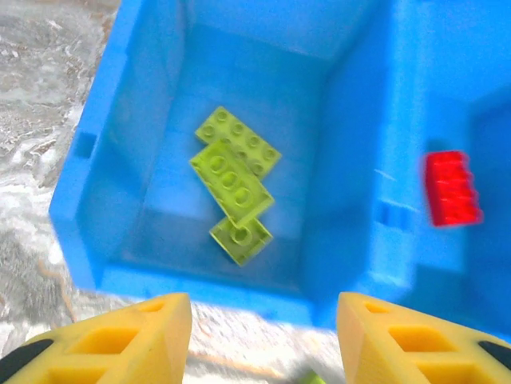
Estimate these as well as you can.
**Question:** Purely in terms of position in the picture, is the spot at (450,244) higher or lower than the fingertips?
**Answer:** Higher.

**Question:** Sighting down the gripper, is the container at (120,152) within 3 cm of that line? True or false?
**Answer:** False.

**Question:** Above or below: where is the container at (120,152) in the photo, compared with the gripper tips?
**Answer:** Above.

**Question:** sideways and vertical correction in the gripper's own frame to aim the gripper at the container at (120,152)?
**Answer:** 2.9 in left; 0.8 in up.

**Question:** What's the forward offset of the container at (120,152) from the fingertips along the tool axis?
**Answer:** Roughly 3.4 in.

